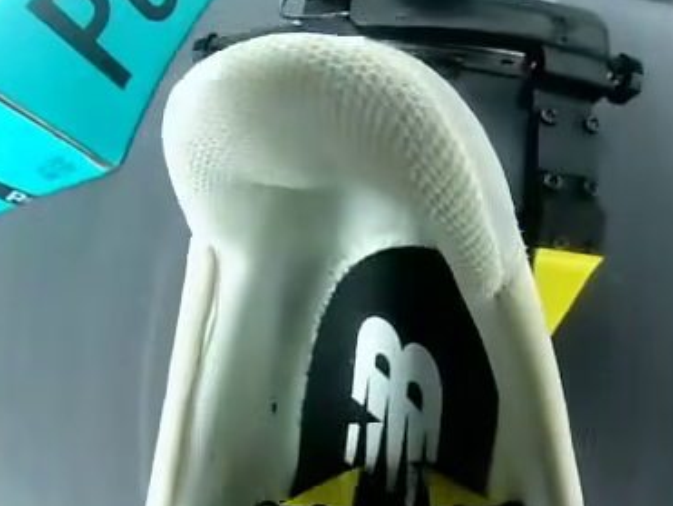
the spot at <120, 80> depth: 21.3 cm
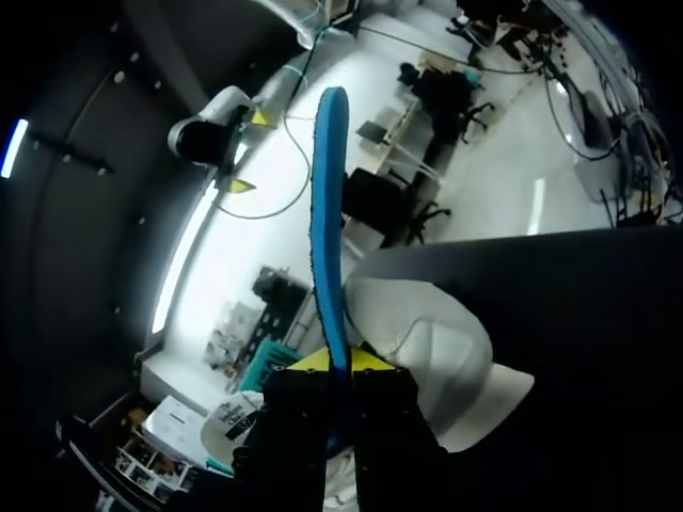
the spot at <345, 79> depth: 298.7 cm
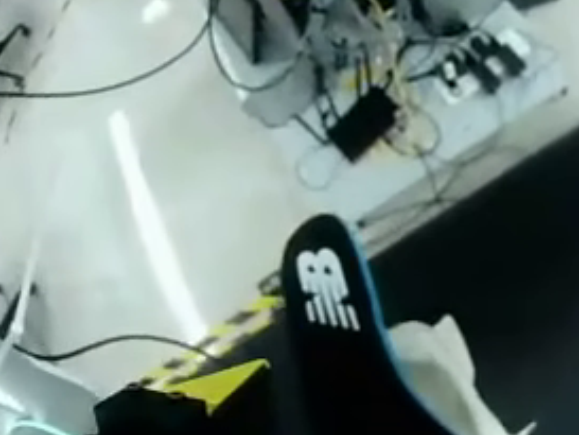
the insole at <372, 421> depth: 22.4 cm
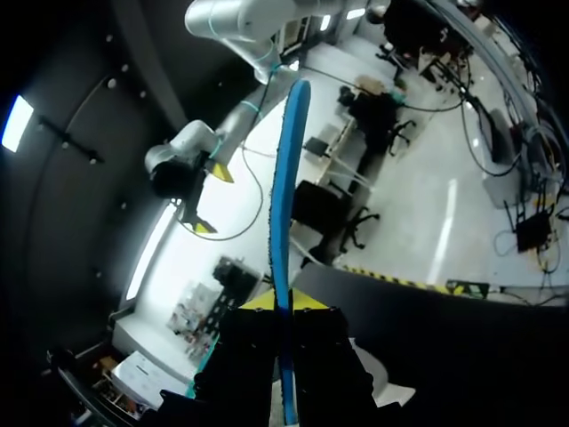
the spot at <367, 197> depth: 249.1 cm
